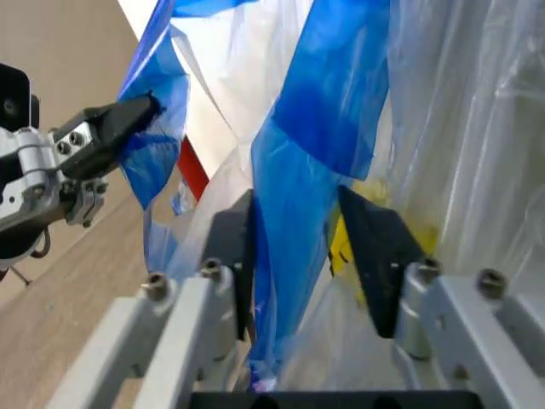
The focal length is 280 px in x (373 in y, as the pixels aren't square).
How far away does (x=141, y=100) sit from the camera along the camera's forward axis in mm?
144

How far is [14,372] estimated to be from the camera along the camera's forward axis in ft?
3.752

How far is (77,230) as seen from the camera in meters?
1.834

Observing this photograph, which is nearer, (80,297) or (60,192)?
(60,192)

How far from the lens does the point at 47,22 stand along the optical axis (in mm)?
1495

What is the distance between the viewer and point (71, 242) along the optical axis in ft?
5.944

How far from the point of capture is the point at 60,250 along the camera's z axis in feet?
5.821

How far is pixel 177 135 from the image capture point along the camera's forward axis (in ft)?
0.487

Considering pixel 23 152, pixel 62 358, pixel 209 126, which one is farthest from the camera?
pixel 62 358

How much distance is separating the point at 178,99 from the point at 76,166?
6.2 centimetres

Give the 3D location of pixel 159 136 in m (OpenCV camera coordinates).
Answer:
(-0.059, -0.028, 0.149)

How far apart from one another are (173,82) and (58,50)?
1900 mm

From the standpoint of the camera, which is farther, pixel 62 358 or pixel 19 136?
pixel 62 358

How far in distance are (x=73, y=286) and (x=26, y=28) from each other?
1.056 meters

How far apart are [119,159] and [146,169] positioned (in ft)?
0.053

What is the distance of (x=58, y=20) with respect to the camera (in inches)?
59.75

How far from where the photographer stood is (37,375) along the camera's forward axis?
1069mm

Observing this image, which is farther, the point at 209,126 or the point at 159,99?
the point at 209,126

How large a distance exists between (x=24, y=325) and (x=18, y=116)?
165.4cm

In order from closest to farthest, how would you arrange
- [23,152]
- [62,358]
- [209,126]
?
[23,152], [209,126], [62,358]

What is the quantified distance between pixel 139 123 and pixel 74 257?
6.240ft

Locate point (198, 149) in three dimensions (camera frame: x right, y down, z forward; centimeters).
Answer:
(-19.8, -12.1, 78.0)

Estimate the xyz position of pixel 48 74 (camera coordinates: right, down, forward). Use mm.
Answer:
(-1236, -557, 1536)
